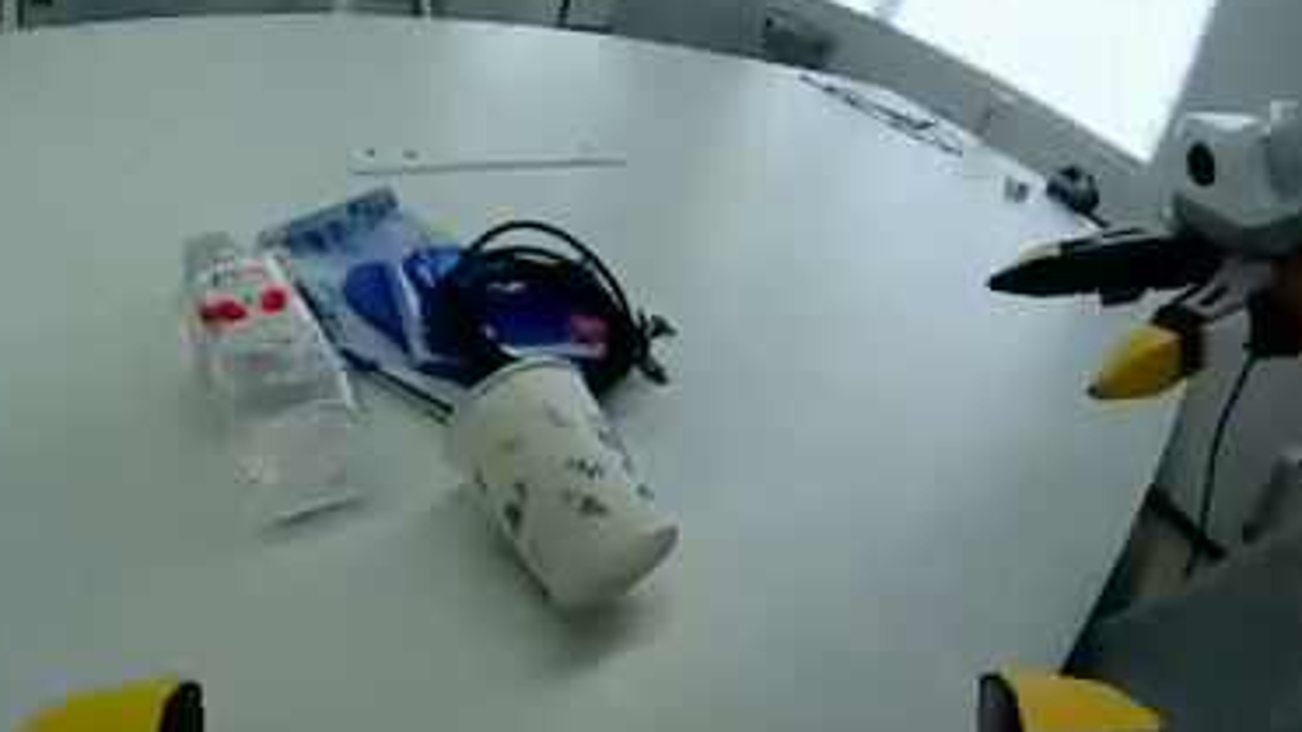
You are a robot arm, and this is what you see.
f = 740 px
1. If my eyes are on the paper cup and I'm where the camera is, should I glance left or right to spot the bottle at 271,369?
Left.
2. If the image were flipped top-to-bottom, would the bottle at 271,369 lie to the left or right of the paper cup?
Left.
